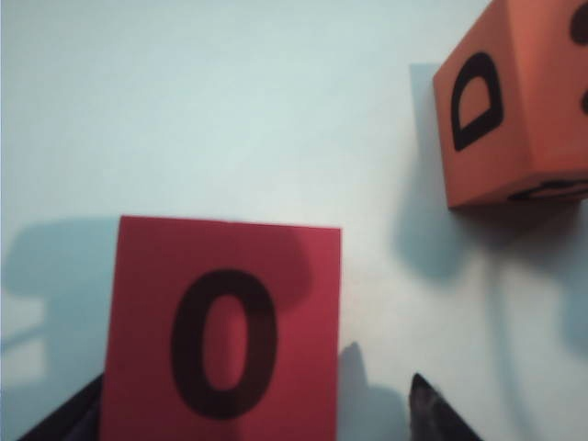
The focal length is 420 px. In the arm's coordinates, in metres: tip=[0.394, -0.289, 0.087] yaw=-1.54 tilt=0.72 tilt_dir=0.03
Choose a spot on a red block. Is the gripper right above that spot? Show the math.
Red block: pixel (225, 312)
Going straight down, the gripper lands at: (261, 388)
Error right in the image ≈ -0.009 m
Error up in the image ≈ 0.016 m
Image right, in the arm's axes = (cos(yaw), sin(yaw)) = (cos(-1.54), sin(-1.54)) = (0.031, -1.000)
Image up, in the arm's axes = (-sin(yaw), cos(yaw)) = (1.000, 0.031)
Move = error right × image right + error up × image up = -0.009 × (0.031, -1.000) + 0.016 × (1.000, 0.031) = (0.016, 0.009) m
New position = tip + move = (0.394, -0.289) + (0.016, 0.009) = (0.410, -0.280) m
Distance to move = √(0.016² + 0.009²) = 0.018 m
Lined up (within 0.02 m)? 0.018 < 0.02, so yes
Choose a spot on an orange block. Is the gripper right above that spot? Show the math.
Orange block: pixel (511, 86)
Going straight down, the gripper lands at: (261, 388)
Error right in the image ≈ 0.060 m
Error up in the image ≈ 0.075 m
Image right, in the arm's axes = (cos(yaw), sin(yaw)) = (cos(-1.54), sin(-1.54)) = (0.031, -1.000)
Image up, in the arm's axes = (-sin(yaw), cos(yaw)) = (1.000, 0.031)
Move = error right × image right + error up × image up = 0.060 × (0.031, -1.000) + 0.075 × (1.000, 0.031) = (0.077, -0.058) m
New position = tip + move = (0.394, -0.289) + (0.077, -0.058) = (0.471, -0.347) m
Distance to move = √(0.077² + (-0.058)²) = 0.096 m
Lined up (within 0.02 m)? 0.096 ≥ 0.02, so no
